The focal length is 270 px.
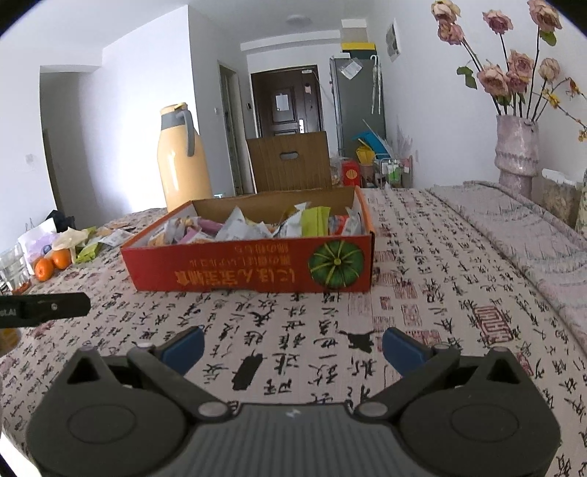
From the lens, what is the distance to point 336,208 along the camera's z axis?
1.583 feet

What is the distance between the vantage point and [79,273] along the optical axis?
0.442 m

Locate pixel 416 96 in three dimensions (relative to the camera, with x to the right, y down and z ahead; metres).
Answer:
(0.852, -1.180, 1.507)

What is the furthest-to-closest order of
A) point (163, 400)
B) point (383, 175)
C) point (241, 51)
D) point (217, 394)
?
point (241, 51), point (383, 175), point (217, 394), point (163, 400)

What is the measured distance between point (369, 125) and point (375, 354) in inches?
123.60

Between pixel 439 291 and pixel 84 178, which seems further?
pixel 84 178

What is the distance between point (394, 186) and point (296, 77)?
3.440 meters

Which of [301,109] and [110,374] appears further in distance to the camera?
[301,109]

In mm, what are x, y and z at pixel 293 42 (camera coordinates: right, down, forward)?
(-27, -3714, 3422)

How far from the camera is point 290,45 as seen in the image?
3580mm

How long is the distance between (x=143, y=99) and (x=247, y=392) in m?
3.420

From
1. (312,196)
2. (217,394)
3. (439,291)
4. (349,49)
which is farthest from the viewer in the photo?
(349,49)

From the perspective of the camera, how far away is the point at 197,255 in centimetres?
30.2

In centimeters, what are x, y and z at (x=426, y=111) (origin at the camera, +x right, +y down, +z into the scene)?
(83.9, -97.6, 138.9)

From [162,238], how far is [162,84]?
3.044 metres

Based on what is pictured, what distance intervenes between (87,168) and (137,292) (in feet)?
12.715

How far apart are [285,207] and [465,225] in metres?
0.346

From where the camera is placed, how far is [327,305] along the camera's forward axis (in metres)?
0.287

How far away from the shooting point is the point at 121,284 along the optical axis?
0.377 metres

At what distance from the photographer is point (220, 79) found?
2970 millimetres

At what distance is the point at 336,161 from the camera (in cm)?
202.0

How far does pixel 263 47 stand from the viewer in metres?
3.575

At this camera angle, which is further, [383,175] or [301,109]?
[301,109]
